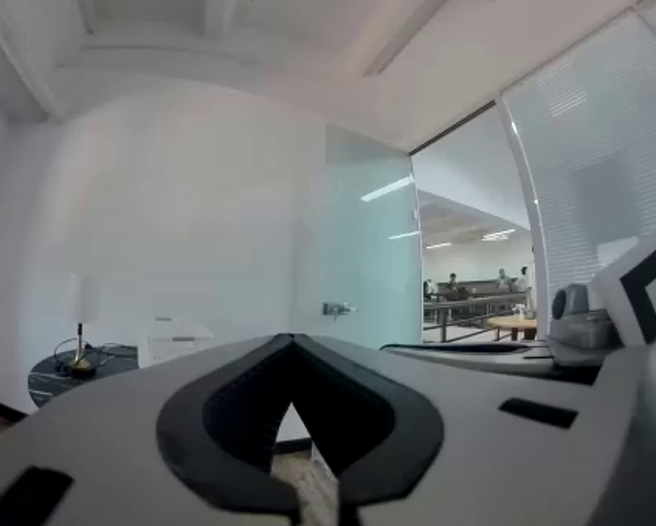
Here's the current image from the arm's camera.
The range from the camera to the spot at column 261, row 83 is 156.7 centimeters.
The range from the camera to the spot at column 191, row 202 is 119.4 centimeters.
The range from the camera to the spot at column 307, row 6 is 137.3 centimeters.
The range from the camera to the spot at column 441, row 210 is 314.2 centimeters.
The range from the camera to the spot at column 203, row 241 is 122.8 centimeters.
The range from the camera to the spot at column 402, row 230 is 183.2 centimeters.
